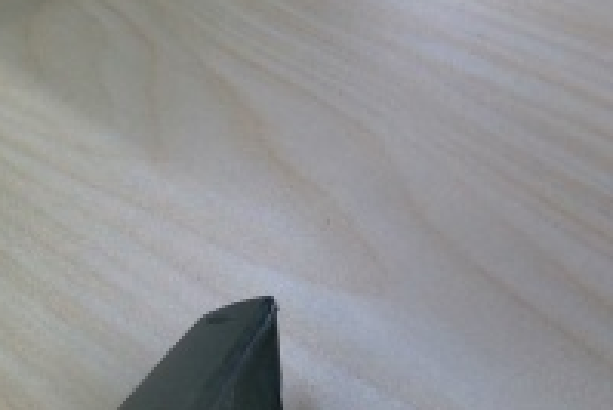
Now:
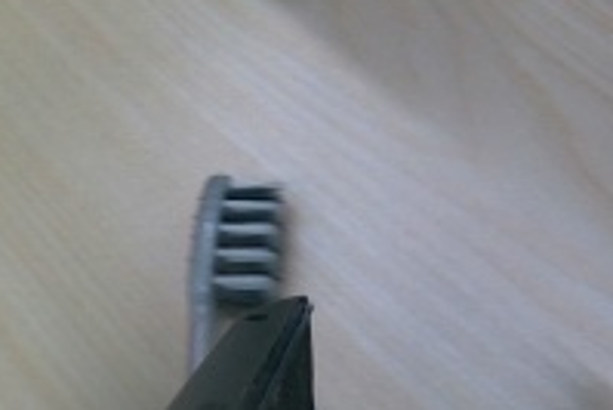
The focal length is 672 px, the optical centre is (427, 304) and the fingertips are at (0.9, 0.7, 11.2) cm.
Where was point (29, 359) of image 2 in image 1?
out of view
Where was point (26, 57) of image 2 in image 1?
out of view
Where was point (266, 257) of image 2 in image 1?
out of view
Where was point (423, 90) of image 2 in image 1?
[109, 102]
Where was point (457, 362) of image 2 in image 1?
[110, 366]
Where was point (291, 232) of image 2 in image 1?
out of view
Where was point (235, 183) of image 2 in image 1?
out of view
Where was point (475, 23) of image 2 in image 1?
[173, 40]
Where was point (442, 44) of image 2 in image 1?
[134, 60]
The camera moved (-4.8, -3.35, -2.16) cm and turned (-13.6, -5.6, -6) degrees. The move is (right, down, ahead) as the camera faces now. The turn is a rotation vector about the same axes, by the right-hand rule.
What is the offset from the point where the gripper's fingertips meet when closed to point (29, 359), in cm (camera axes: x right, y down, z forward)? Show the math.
Match in image 1: out of view, so can't triangulate
Depth: about 14.2 cm
Right of the camera = (x - centre x) * depth / focal length = (29 - 427) * 14.2 / 672 = -8.4 cm
Down from the camera = (y - centre y) * depth / focal length = (359 - 304) * 14.2 / 672 = 1.2 cm
From the fingertips = (right, down, depth) - fingertips = (-8.4, 1.2, 14.2) - (0.9, 0.7, 11.2) = (-9.3, 0.5, 3.0) cm
If I closed now, would that point be between the fingertips? no
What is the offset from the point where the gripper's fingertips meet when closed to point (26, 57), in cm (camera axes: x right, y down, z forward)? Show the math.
Match in image 1: out of view, so can't triangulate
Depth: about 16.7 cm
Right of the camera = (x - centre x) * depth / focal length = (26 - 427) * 16.7 / 672 = -10.0 cm
Down from the camera = (y - centre y) * depth / focal length = (57 - 304) * 16.7 / 672 = -6.1 cm
From the fingertips = (right, down, depth) - fingertips = (-10.0, -6.1, 16.7) - (0.9, 0.7, 11.2) = (-10.9, -6.8, 5.5) cm
If I closed now, would that point be between the fingertips? no
